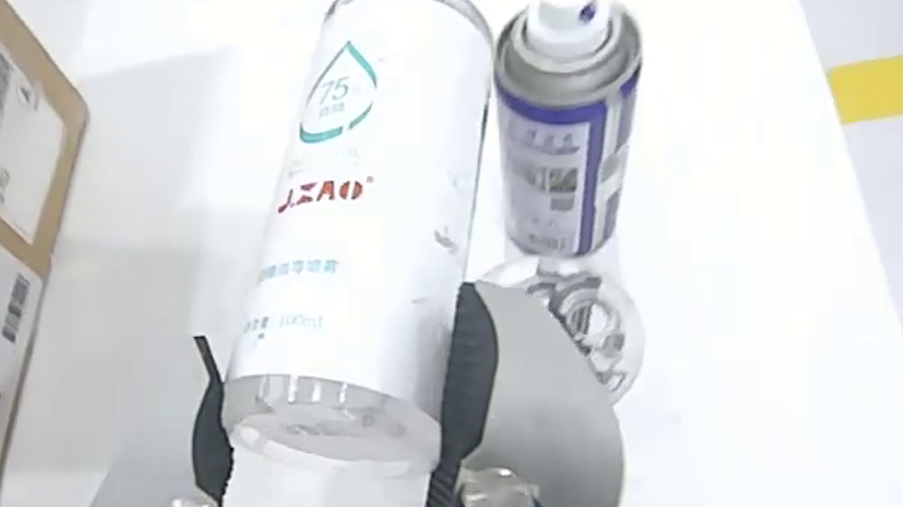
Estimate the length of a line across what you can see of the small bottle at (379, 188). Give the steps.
Real size ≈ 3.4 cm
Edge pixels: (281, 174), (471, 202)
Size in pixels = √((471 - 281)² + (202 - 174)²) = 192 px
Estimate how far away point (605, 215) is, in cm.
26.9
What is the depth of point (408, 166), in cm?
12.1
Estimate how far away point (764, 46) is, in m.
0.304
